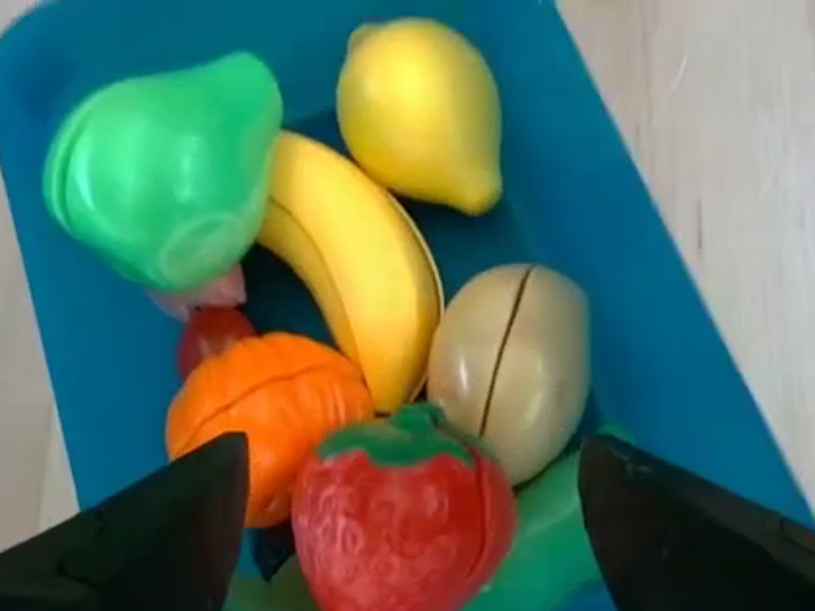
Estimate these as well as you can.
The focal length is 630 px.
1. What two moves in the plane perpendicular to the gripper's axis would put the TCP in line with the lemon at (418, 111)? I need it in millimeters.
4mm right, 59mm up.
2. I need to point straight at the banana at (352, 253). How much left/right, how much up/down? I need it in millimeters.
13mm left, 26mm up.
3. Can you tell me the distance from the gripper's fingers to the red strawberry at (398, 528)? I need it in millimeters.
11mm.
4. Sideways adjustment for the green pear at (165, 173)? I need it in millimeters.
52mm left.
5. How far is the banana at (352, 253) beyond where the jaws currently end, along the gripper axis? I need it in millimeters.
61mm.
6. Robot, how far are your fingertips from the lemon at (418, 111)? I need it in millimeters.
92mm.
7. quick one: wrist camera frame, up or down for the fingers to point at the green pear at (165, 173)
Up.
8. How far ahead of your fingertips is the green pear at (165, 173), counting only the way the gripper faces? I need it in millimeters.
41mm.
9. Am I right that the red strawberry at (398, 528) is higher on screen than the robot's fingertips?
No.
